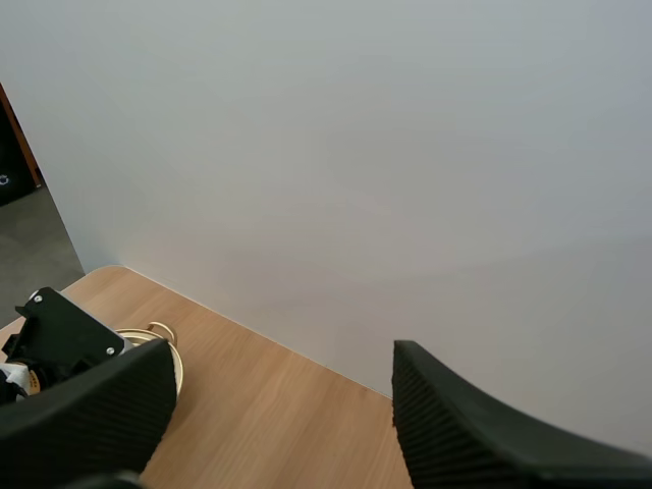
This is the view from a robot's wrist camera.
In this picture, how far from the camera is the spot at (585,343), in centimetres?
40.7 cm
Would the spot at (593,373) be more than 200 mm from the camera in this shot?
yes
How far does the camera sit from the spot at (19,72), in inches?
22.5 in
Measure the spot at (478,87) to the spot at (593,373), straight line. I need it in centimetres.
32.9 cm
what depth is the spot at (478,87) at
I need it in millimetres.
322 mm
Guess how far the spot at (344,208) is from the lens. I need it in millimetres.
451 mm
